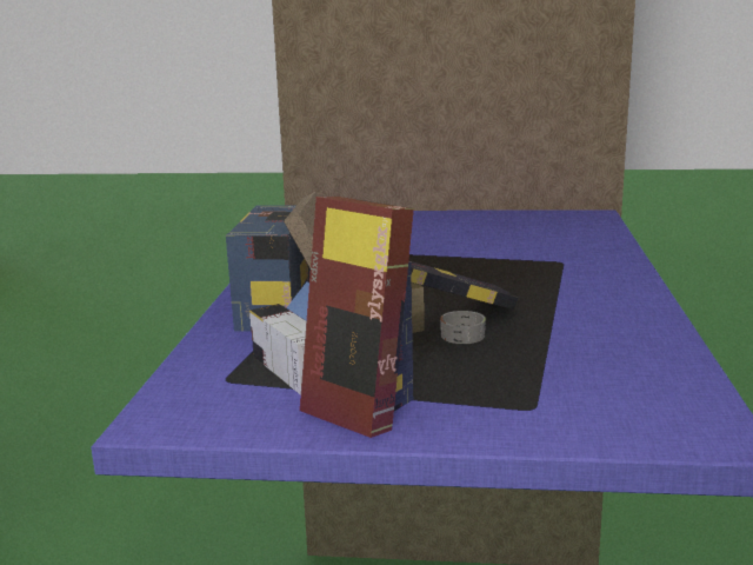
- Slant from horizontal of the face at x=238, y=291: 90°
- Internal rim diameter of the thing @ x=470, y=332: 4.3 cm
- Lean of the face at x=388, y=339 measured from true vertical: 0°
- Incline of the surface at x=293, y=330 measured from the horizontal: 0°
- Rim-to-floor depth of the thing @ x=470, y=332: 1.6 cm
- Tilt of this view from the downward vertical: 71°
